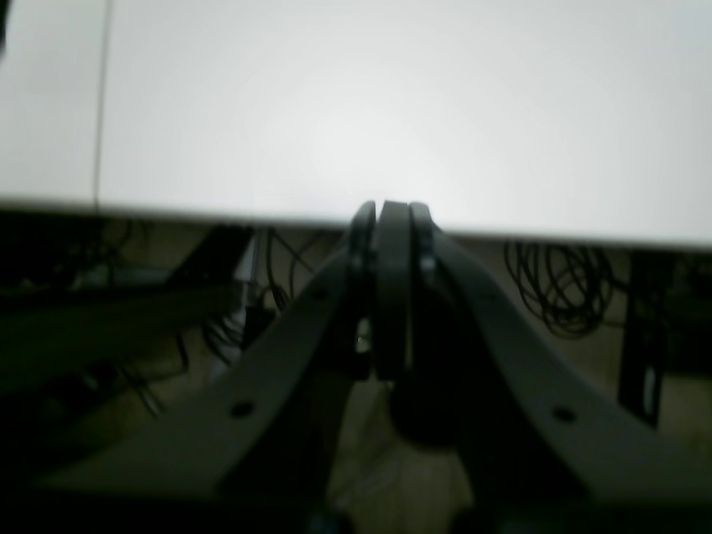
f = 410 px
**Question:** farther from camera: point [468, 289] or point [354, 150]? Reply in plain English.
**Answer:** That would be point [354, 150].

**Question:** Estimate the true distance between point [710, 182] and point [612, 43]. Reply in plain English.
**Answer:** Approximately 0.072 metres.

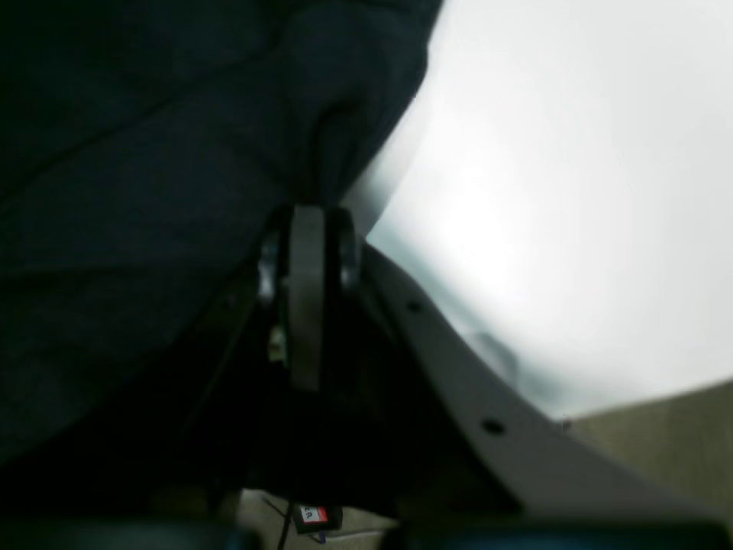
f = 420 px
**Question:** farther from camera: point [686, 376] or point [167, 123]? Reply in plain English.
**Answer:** That would be point [686, 376].

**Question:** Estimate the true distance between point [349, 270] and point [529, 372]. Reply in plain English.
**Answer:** Approximately 0.089 metres.

